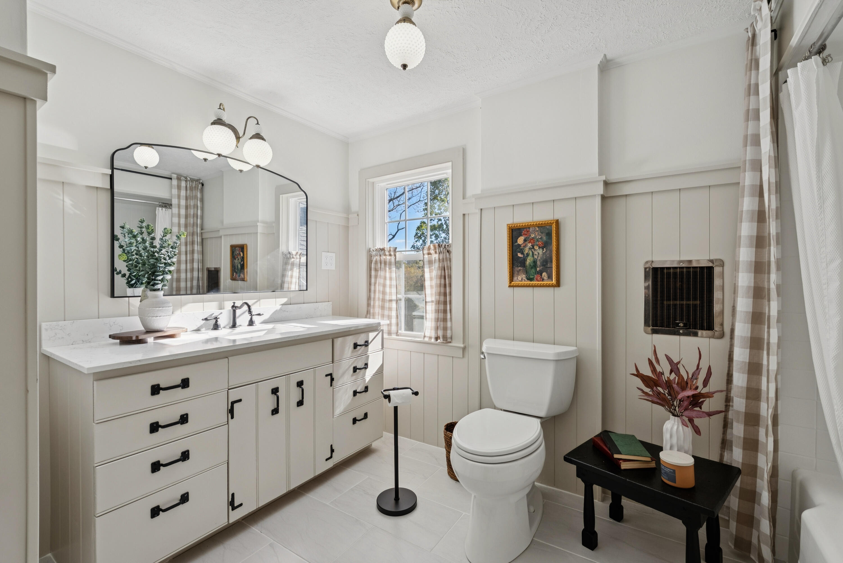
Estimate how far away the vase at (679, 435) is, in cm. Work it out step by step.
Edges: (677, 417), (677, 451)
Real size ≈ 13.8 cm
Size in the image = 451 - 417 = 34 px
Focal length ≈ 370 px
Distance = focal length * real size / size in the image = 370 * 13.8 / 34 = 150.2 cm
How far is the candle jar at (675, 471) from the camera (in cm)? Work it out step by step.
Edges: (677, 450), (677, 487)
Real size ≈ 13.5 cm
Size in the image = 487 - 450 = 37 px
Distance = focal length * real size / size in the image = 370 * 13.5 / 37 = 135.0 cm
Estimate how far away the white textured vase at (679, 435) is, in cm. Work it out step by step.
Edges: (677, 417), (677, 451)
Real size ≈ 13.8 cm
Size in the image = 451 - 417 = 34 px
Distance = focal length * real size / size in the image = 370 * 13.8 / 34 = 150.2 cm
